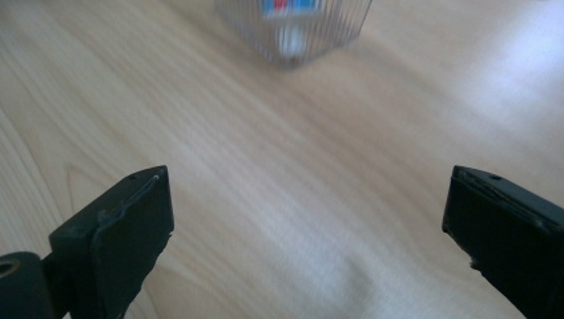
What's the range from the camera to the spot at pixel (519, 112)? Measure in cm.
about 19.7 centimeters
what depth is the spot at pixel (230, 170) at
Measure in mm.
about 164 millimeters
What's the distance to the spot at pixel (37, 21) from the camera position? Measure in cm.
about 22.3 centimeters
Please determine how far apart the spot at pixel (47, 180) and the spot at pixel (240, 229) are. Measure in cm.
about 10.9 centimeters
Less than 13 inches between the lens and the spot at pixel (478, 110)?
yes
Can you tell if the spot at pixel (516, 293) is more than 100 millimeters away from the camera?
no
